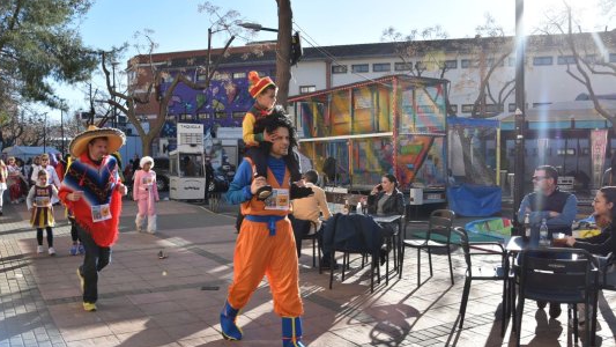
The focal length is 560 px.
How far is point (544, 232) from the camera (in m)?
5.316
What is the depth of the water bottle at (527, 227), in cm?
571.7
